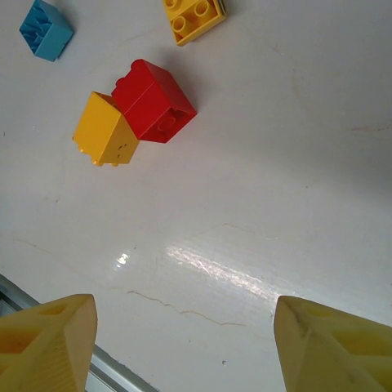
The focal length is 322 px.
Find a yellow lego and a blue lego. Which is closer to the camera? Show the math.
Yellow lego: at (106, 130), depth ~ 21.2 cm
Blue lego: at (46, 30), depth ~ 26.3 cm
Depths: 21.2 < 26.3
Closer: yellow lego
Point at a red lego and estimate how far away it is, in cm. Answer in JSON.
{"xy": [154, 99], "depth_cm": 19.0}
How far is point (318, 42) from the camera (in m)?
0.171
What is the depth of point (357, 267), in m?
0.168
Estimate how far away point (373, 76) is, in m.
0.159
